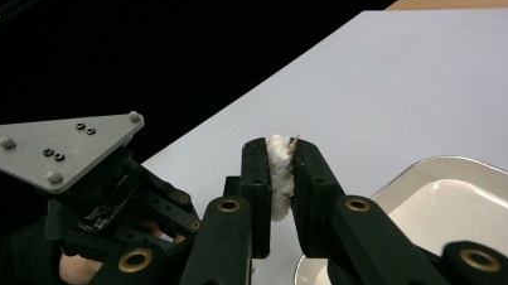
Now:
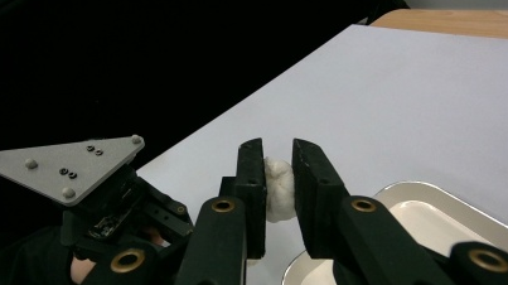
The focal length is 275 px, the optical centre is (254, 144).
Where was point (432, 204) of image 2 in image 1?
[472, 182]
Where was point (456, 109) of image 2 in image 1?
[491, 81]
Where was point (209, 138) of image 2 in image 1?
[215, 129]
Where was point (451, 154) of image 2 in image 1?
[489, 128]
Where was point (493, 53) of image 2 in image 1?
out of view
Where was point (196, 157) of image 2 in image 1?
[200, 148]
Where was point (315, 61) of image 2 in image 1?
[326, 48]
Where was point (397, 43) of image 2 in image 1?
[415, 23]
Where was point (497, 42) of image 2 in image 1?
out of view
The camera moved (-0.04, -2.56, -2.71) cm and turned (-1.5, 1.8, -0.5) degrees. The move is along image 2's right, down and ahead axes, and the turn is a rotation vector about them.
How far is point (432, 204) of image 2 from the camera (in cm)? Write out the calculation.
Match in image 1: (472, 182)
Lens distortion: small
With the camera's turn undone = (472, 182) rotated by (1.5, -1.8, 0.5) degrees = (457, 176)
Shift in y = 176 - 204 = -28 px
Pixels from centre = 176 - 144 = 32 px
Depth = (focal length * move down - pixels from centre * move ahead) / shift = (275 * (-2.56) - 32 * (-2.71)) / (-28) = (-704 - (-86.72)) / (-28) = -617.28 / (-28) = 22.0 cm
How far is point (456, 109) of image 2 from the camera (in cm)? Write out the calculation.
Match in image 1: (491, 81)
Lens distortion: small
With the camera's turn undone = (491, 81) rotated by (1.5, -1.8, 0.5) degrees = (478, 77)
Shift in y = 77 - 109 = -32 px
Pixels from centre = 77 - 144 = -67 px
Depth = (focal length * move down - pixels from centre * move ahead) / shift = (275 * (-2.56) - (-67) * (-2.71)) / (-32) = (-704 - 181.57) / (-32) = -885.57 / (-32) = 27.7 cm
